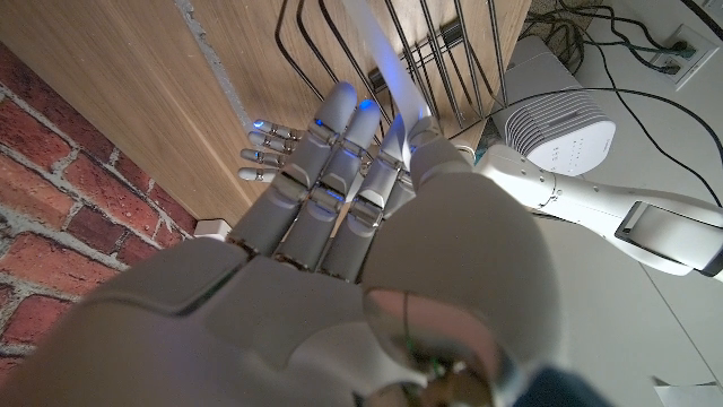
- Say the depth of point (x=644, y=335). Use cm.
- Point (x=644, y=335) sits about 99.5 cm away.
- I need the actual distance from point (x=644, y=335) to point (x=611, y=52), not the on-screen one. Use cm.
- 108.8 cm or so.
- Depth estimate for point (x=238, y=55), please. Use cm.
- It's about 37.3 cm away.
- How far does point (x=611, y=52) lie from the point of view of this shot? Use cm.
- 108.2 cm.
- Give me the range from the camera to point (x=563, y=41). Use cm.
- Estimated at 123.7 cm.
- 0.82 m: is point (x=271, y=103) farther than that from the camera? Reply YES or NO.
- NO
